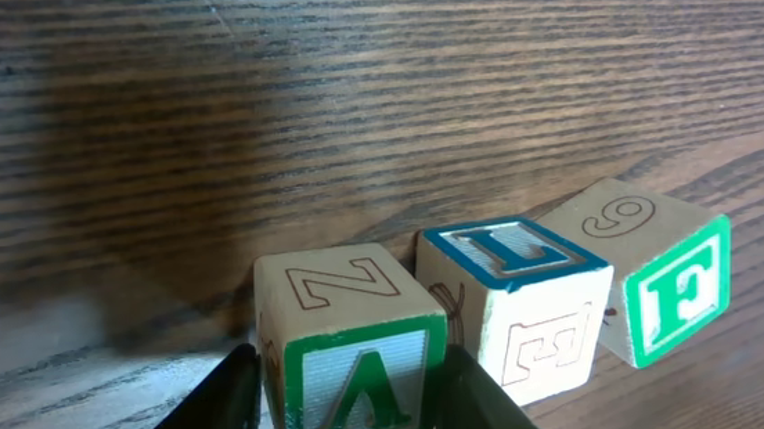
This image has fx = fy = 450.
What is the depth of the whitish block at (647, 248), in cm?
10.6
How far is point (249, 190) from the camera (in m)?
0.09
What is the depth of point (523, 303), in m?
0.09
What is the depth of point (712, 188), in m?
0.14
